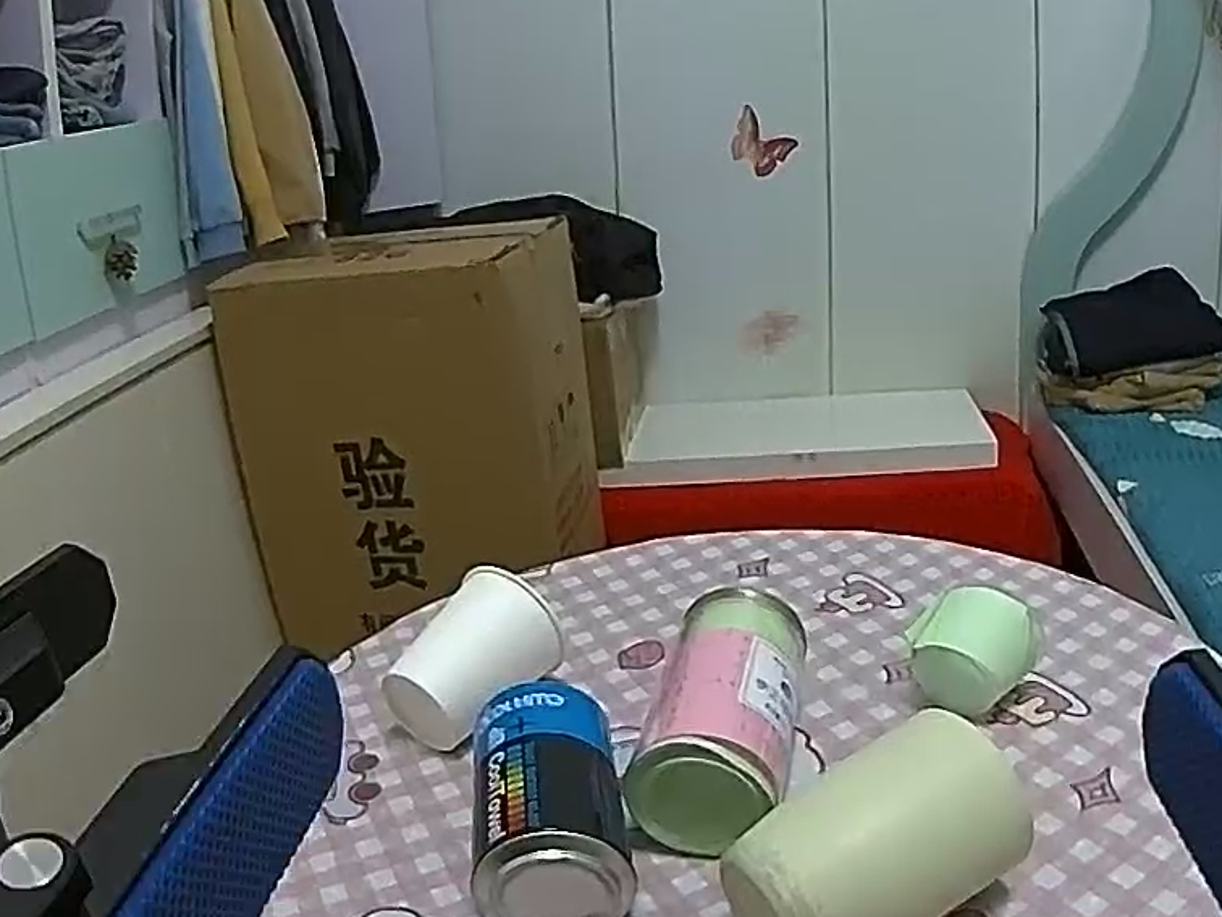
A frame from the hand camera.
**If I exchange the positions of the white paper cup at pixel <497, 636> and the green cup at pixel <973, 642>, which way does the green cup at pixel <973, 642> travel in this photo, left or right?**
left

**In the camera image, which one lacks the other on its left side: the white paper cup at pixel <497, 636> or the green cup at pixel <973, 642>?**
the white paper cup

